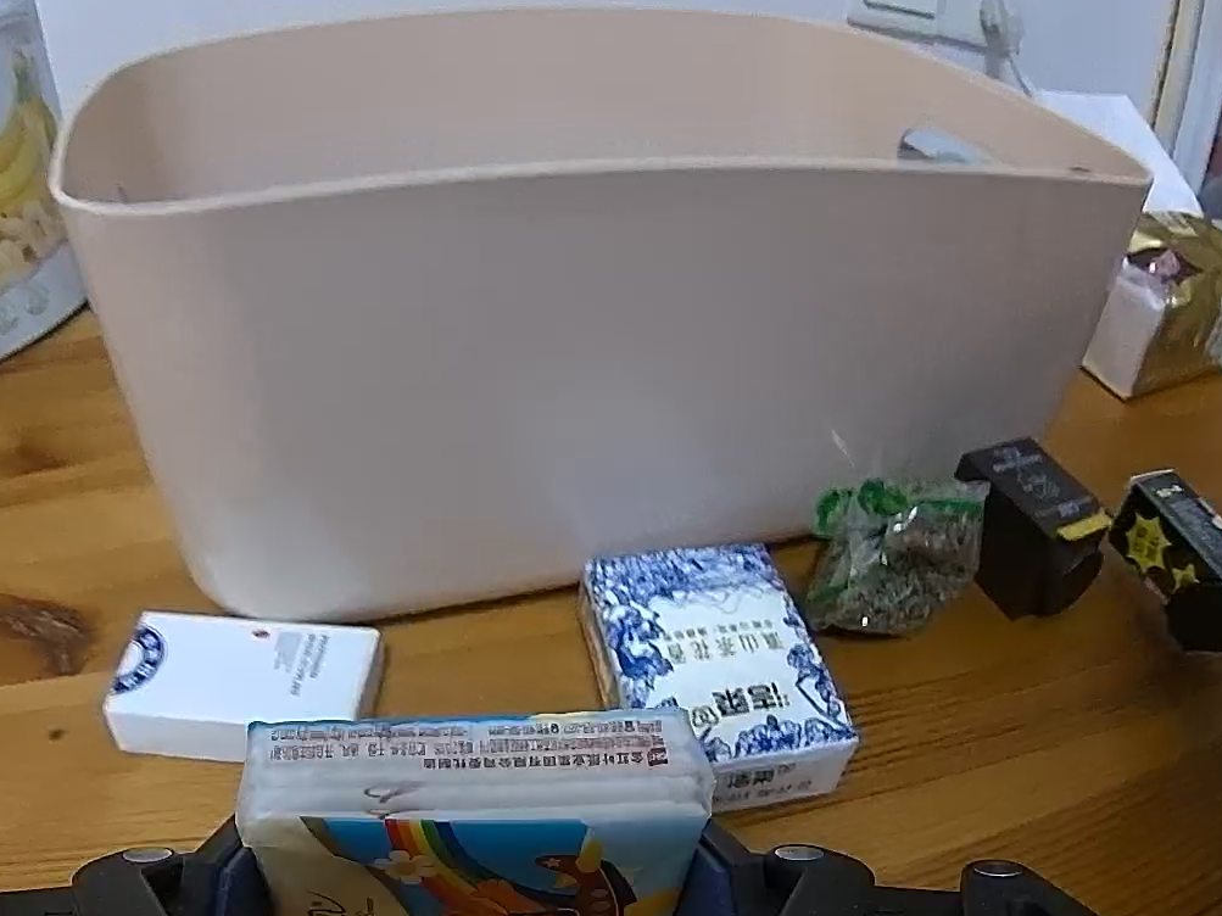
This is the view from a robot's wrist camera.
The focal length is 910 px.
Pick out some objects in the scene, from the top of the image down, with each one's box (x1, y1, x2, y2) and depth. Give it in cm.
beige plastic bin: [51, 9, 1148, 619]; 15.7 cm
small black box: [955, 439, 1110, 619]; 20.8 cm
blue and white box: [580, 544, 859, 810]; 19.6 cm
small white box: [104, 611, 381, 763]; 19.8 cm

